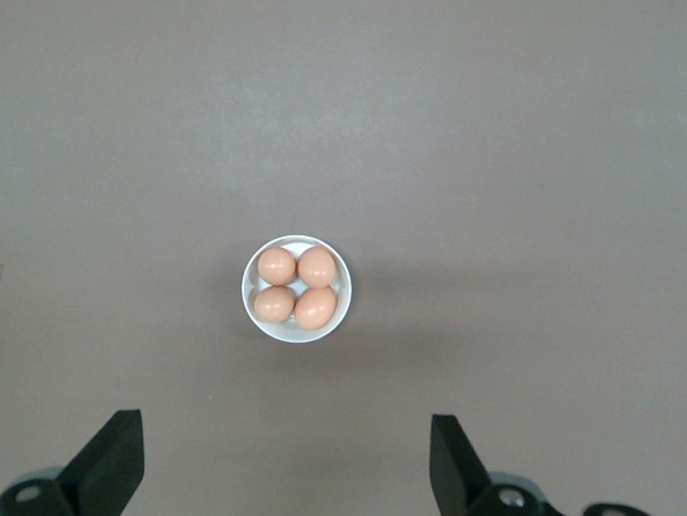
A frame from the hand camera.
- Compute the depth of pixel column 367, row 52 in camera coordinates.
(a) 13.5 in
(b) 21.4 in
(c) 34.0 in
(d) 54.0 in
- b
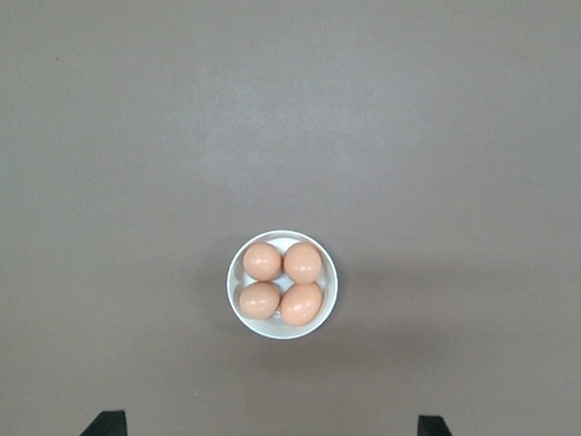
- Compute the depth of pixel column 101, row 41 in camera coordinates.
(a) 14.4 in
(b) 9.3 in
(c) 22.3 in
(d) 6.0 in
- c
